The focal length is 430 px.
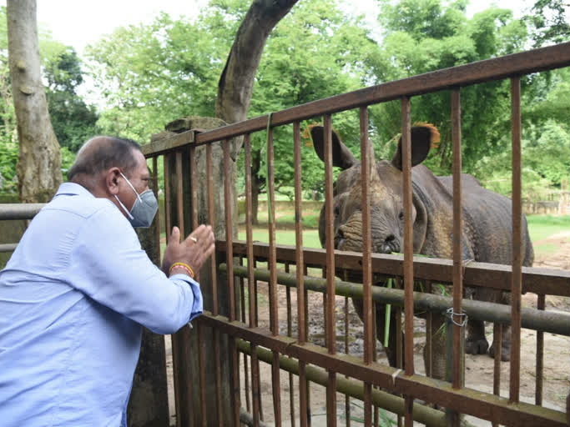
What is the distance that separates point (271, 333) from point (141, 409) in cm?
166

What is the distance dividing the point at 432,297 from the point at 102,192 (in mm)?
1571

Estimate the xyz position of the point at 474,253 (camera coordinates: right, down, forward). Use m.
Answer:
(1.97, 0.41, 4.43)

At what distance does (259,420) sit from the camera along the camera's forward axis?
2.61m

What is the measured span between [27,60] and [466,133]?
1452 centimetres

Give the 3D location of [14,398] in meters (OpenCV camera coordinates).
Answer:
(-1.01, 0.69, 1.62)

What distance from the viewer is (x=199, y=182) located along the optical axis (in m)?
3.03

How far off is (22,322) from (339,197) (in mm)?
2382

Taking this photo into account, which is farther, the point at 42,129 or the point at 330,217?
the point at 42,129

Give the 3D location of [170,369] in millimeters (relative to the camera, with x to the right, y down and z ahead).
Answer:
(-1341, 1827, 5077)

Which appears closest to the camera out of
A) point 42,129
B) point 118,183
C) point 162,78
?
point 118,183

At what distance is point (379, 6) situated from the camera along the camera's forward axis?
19.8 m

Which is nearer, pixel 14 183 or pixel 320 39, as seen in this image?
pixel 14 183

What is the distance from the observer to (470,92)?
1527 cm

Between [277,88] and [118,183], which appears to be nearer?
[118,183]

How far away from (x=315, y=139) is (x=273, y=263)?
134 centimetres

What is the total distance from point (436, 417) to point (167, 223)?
2224mm

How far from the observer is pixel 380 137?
59.0 feet

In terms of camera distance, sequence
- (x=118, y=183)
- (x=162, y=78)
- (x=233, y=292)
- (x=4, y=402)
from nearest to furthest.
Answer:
(x=4, y=402) → (x=118, y=183) → (x=233, y=292) → (x=162, y=78)

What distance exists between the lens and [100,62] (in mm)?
34592

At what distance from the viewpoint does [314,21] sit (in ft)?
56.8

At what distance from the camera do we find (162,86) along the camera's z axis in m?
15.5

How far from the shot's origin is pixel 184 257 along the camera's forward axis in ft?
6.67
